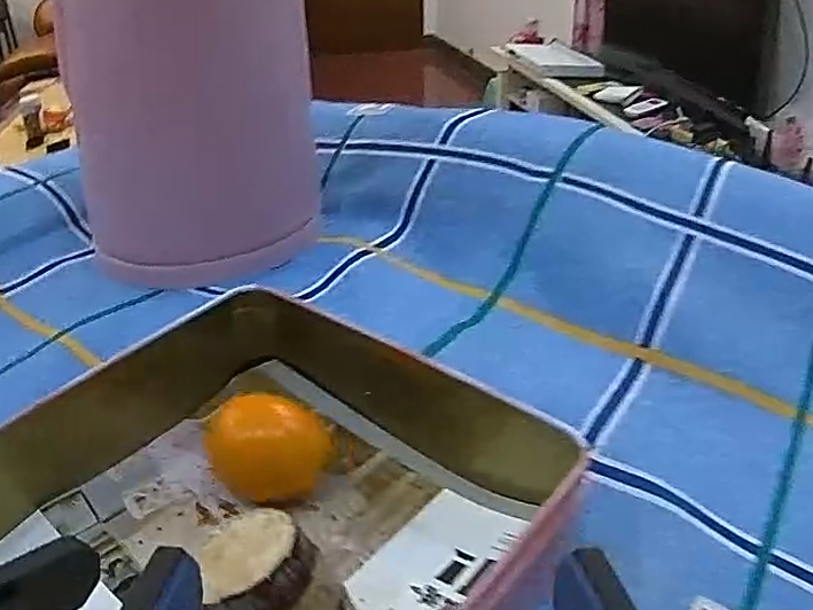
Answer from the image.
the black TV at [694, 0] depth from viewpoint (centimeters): 152
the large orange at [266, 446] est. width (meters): 0.04
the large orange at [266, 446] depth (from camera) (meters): 0.22
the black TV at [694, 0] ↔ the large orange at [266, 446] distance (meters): 1.87
